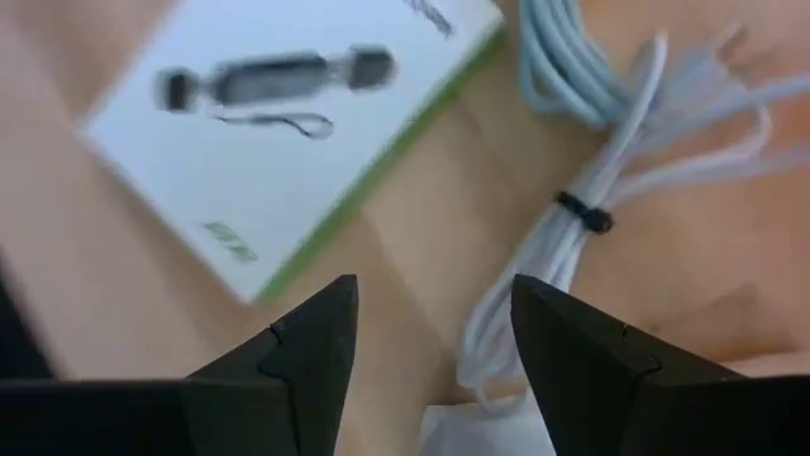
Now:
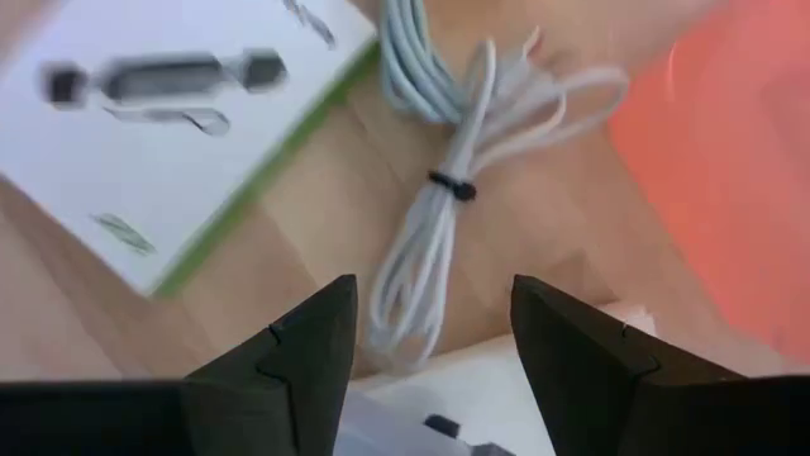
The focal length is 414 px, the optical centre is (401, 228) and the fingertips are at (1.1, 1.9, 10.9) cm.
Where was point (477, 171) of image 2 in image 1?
[621, 197]
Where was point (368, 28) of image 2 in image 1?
[492, 12]
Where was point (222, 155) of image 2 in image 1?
[324, 160]
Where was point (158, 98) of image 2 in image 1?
[264, 101]
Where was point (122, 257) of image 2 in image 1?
[225, 263]
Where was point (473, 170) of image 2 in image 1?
[616, 195]
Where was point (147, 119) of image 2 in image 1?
[253, 125]
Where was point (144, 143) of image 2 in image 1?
[250, 151]
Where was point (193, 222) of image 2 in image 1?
[294, 230]
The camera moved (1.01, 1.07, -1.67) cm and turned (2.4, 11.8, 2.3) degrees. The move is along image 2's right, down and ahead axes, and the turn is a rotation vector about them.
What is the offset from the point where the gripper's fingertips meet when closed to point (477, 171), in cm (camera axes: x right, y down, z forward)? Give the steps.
In image 1: (621, 197)
Lens distortion: small
With the camera's turn undone = (621, 197) rotated by (-2.4, -11.8, -2.3) degrees = (520, 210)
Parallax in x = 520 − 477 = 43 px
Pixels from centre = 520 − 401 = 119 px
Depth = (focal length × move right − pixels from centre × move ahead) ÷ parallax = (414 × 1.01 − 119 × (-1.67)) ÷ 43 = (418.14 − (-198.73)) ÷ 43 = 616.87 ÷ 43 = 14.3 cm
Right of the camera = (x − centre x) × depth ÷ focal length = (477 − 401) × 14.3 ÷ 414 = 2.6 cm
Down from the camera = (y − centre y) × depth ÷ focal length = (171 − 228) × 14.3 ÷ 414 = -2.0 cm
From the fingertips = (right, down, depth) − fingertips = (2.6, -2.0, 14.3) − (1.1, 1.9, 10.9) = (1.5, -3.9, 3.4) cm
Would the fingertips close on that exact spot? no
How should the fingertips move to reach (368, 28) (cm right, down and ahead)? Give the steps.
In image 1: (492, 12)
Lens distortion: small
With the camera's turn undone = (492, 12) rotated by (-2.4, -11.8, -2.3) degrees = (396, 36)
Parallax in x = 396 − 368 = 28 px
Pixels from centre = 396 − 401 = -5 px
Depth = (focal length × move right − pixels from centre × move ahead) ÷ parallax = (414 × 1.01 − (-5) × (-1.67)) ÷ 28 = (418.14 − 8.35) ÷ 28 = 409.79 ÷ 28 = 14.6 cm
Right of the camera = (x − centre x) × depth ÷ focal length = (368 − 401) × 14.6 ÷ 414 = -1.2 cm
Down from the camera = (y − centre y) × depth ÷ focal length = (28 − 228) × 14.6 ÷ 414 = -7.1 cm
From the fingertips = (right, down, depth) − fingertips = (-1.2, -7.1, 14.6) − (1.1, 1.9, 10.9) = (-2.3, -9.0, 3.7) cm
Would the fingertips close on that exact spot? no
